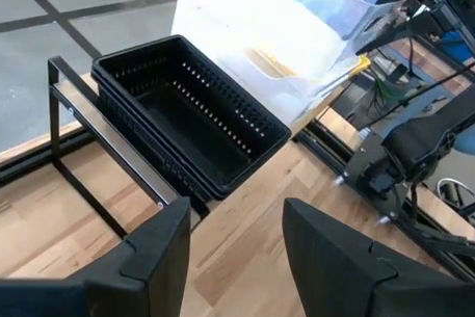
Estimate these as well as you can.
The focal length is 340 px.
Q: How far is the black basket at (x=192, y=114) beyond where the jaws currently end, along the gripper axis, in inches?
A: 10.1
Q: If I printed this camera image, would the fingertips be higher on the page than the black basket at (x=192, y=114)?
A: no
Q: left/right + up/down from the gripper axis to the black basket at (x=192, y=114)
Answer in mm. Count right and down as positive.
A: [-32, 26]
